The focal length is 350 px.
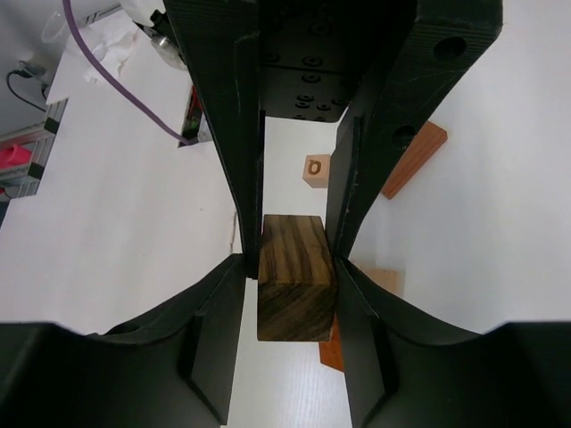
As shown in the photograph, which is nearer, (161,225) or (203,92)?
(203,92)

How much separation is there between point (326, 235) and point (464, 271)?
0.714ft

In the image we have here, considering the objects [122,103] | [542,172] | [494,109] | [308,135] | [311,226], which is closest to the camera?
[311,226]

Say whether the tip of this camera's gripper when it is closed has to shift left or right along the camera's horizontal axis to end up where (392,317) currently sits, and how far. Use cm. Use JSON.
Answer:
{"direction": "right", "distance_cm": 2.7}

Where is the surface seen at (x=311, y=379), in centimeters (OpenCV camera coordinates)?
(2.0, 16.2, 35.1)

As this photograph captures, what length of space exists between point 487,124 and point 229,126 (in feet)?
1.090

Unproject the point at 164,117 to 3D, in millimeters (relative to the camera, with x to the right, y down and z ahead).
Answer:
(-216, -172, 593)

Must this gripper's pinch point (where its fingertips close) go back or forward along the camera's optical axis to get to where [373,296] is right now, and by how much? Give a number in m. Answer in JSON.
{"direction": "back", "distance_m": 0.049}

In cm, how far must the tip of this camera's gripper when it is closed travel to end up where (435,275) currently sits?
23.0

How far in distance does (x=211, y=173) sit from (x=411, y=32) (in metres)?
0.441

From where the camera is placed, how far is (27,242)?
2.203ft

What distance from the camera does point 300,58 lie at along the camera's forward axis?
0.121 meters

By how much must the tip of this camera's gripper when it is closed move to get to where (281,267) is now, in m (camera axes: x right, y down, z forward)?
(-0.001, -0.002, -0.013)

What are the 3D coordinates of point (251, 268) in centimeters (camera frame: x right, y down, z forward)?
(-1.8, 2.2, 15.4)

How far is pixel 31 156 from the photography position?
777 millimetres

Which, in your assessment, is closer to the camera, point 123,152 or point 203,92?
point 203,92

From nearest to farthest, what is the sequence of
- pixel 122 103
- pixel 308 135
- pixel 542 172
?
pixel 542 172, pixel 308 135, pixel 122 103

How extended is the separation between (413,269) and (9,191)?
0.871 meters

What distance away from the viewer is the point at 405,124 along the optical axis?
112 millimetres

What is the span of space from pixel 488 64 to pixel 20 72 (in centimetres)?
134.4

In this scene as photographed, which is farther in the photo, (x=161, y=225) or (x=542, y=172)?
(x=161, y=225)

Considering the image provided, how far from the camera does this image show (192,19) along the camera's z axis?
0.274 ft

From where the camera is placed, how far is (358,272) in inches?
4.92

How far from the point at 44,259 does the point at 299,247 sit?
0.657m

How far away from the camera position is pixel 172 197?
0.520m

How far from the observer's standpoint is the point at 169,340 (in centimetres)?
6.5

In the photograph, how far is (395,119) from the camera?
11.1 cm
